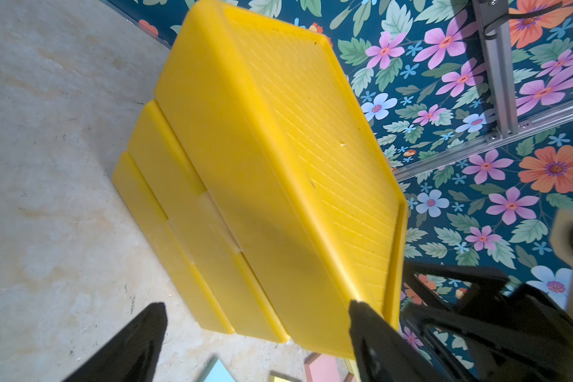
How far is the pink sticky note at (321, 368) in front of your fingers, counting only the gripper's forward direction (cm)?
14.7 cm

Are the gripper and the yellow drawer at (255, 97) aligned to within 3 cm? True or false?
false

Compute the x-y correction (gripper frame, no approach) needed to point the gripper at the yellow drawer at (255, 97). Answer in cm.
left 0.3 cm, up 8.0 cm

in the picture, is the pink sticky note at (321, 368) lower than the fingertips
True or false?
true

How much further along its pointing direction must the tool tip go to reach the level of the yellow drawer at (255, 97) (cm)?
5.1 cm

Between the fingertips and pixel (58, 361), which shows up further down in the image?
pixel (58, 361)

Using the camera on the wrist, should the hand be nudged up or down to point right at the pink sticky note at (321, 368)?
down

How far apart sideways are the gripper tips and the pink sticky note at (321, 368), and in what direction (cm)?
right 10.9 cm

